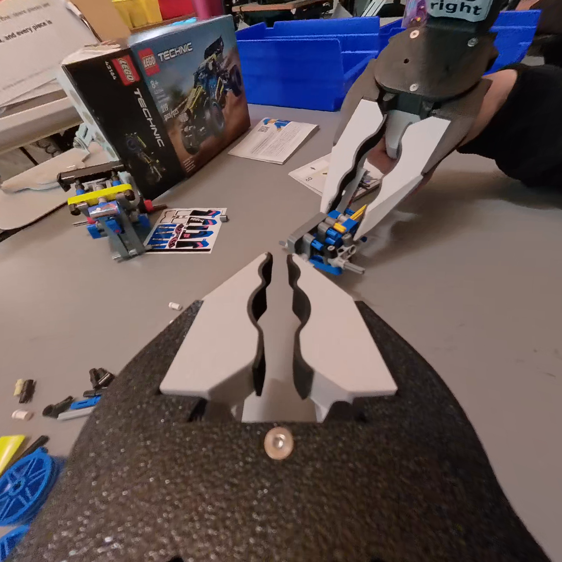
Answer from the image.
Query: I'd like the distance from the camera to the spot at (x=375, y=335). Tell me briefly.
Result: The spot at (x=375, y=335) lies at roughly 8 cm from the camera.
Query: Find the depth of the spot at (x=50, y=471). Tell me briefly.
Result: The spot at (x=50, y=471) has a depth from the camera of 13 cm.
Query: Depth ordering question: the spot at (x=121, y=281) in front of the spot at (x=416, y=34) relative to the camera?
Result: no
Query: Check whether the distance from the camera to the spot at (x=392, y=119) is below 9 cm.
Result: no
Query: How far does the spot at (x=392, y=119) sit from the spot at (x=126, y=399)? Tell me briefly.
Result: The straight-line distance between the spot at (x=126, y=399) and the spot at (x=392, y=119) is 26 cm.
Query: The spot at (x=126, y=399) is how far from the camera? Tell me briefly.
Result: Relative to the camera, the spot at (x=126, y=399) sits at a depth of 6 cm.
